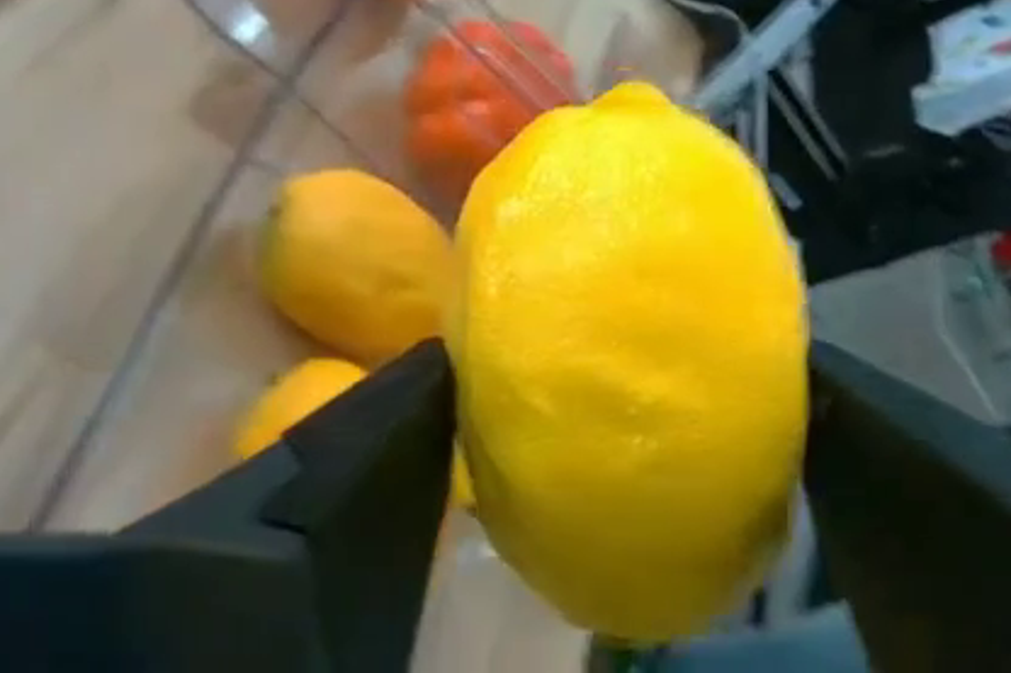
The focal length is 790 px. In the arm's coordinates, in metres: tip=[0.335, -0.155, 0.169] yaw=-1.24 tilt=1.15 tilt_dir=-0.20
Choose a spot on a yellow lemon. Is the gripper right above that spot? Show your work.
Yellow lemon: at (625, 358)
Spot straight below the gripper: (104, 544)
Error right in the image ≈ -0.021 m (as if seen from straight overhead; perspective puts the point's pixel right of the landing spot)
Error up in the image ≈ -0.008 m (as if seen from straight overhead; perspective puts the point's pixel above the landing spot)
Image right, in the arm's axes = (cos(yaw), sin(yaw)) = (cos(-1.24), sin(-1.24)) = (0.325, -0.946)
Image up, in the arm's axes = (-sin(yaw), cos(yaw)) = (0.946, 0.325)
Move = error right * image right + error up * image up = -0.021 * (0.325, -0.946) + (-0.008) * (0.946, 0.325) = (-0.014, 0.017) m
Target = tip + move = (0.335, -0.155) + (-0.014, 0.017) = (0.321, -0.138) m
Distance to move = sqrt((-0.014)^2 + 0.017^2) = 0.022 m
Lined up (within 0.02 m)? 0.022 >= 0.02, so no
